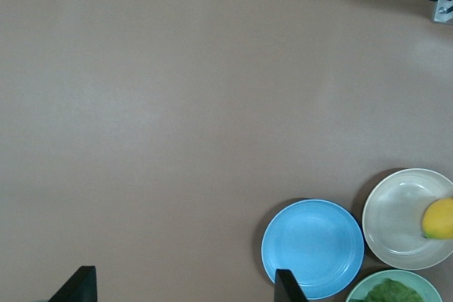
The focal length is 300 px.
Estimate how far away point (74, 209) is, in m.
0.604
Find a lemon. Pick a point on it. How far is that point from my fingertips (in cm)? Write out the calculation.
Where the fingertips would meet: pixel (186, 283), depth ≈ 16.4 cm
Lemon: pixel (438, 217), depth ≈ 54.1 cm
Ahead = object depth − fingertip depth = 54.1 − 16.4 = 37.7 cm
Right of the fingertips ≈ 43.1 cm
Down from the fingertips ≈ 2.4 cm
Distance = √(ahead² + right² + down²) = √(37.7² + 43.1² + 2.4²) = 57.3 cm
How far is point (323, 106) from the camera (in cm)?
58.5
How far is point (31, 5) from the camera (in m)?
0.579
